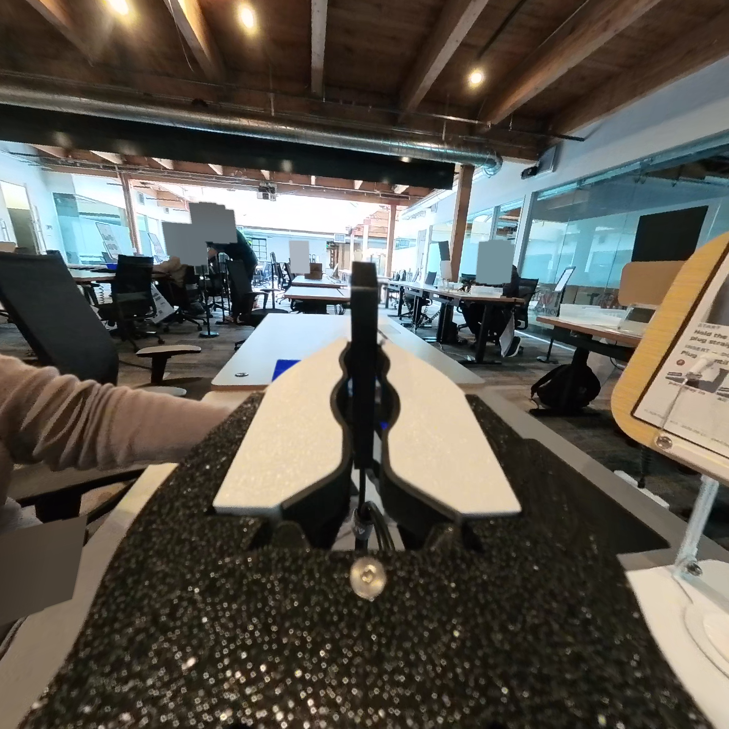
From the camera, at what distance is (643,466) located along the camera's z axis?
151.7 centimetres

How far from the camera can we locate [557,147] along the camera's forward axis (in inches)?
188.91

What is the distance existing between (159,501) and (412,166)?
5954 mm

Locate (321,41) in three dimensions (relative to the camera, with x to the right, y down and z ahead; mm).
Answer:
(-410, -3102, 2938)

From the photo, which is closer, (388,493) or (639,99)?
(388,493)

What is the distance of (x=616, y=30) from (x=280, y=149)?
3.975 metres

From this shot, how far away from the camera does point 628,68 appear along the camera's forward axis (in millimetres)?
3605

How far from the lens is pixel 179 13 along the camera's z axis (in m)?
2.717

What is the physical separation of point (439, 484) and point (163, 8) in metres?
5.137

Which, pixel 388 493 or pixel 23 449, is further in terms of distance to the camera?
pixel 23 449

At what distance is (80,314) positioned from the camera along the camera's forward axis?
1.066 m

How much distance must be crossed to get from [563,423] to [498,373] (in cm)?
110.5

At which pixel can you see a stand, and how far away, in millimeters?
(690,375), 304 millimeters

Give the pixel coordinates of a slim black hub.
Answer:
[362,300]

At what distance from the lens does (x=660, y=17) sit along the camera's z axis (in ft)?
9.573

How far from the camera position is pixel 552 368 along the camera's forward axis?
3.650m

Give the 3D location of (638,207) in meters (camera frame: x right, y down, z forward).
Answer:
(3.332, -1.911, 3.714)

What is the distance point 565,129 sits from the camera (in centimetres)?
451.5

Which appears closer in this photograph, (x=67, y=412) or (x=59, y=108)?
(x=67, y=412)
